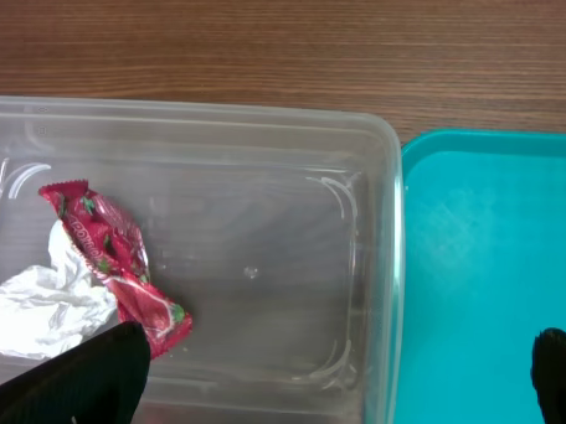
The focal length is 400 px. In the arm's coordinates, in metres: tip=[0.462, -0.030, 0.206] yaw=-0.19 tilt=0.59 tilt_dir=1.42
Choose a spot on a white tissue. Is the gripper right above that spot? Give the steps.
White tissue: pixel (36, 316)
Going straight down, the gripper lands at: (348, 285)
Gap right in the picture ≈ -0.195 m
Gap up in the picture ≈ -0.019 m
Picture right, in the arm's axes = (cos(yaw), sin(yaw)) = (cos(-0.19), sin(-0.19)) = (0.982, -0.189)
Picture up, in the arm's axes = (-sin(yaw), cos(yaw)) = (0.189, 0.982)
Move = gap right × picture right + gap up × picture up = -0.195 × (0.982, -0.189) + (-0.019) × (0.189, 0.982) = (-0.195, 0.018) m
Target = tip + move = (0.462, -0.030) + (-0.195, 0.018) = (0.267, -0.012) m
Distance to move = √((-0.195)² + 0.018²) = 0.196 m
Lined up (within 0.02 m)? 0.196 ≥ 0.02, so no
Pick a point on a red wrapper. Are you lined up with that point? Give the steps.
Red wrapper: pixel (102, 229)
Going straight down, the gripper lands at: (348, 285)
Gap right in the picture ≈ -0.166 m
Gap up in the picture ≈ 0.036 m
Picture right, in the arm's axes = (cos(yaw), sin(yaw)) = (cos(-0.19), sin(-0.19)) = (0.982, -0.189)
Picture up, in the arm's axes = (-sin(yaw), cos(yaw)) = (0.189, 0.982)
Move = gap right × picture right + gap up × picture up = -0.166 × (0.982, -0.189) + 0.036 × (0.189, 0.982) = (-0.156, 0.067) m
Target = tip + move = (0.462, -0.030) + (-0.156, 0.067) = (0.306, 0.037) m
Distance to move = √((-0.156)² + 0.067²) = 0.170 m
Lined up (within 0.02 m)? 0.170 ≥ 0.02, so no
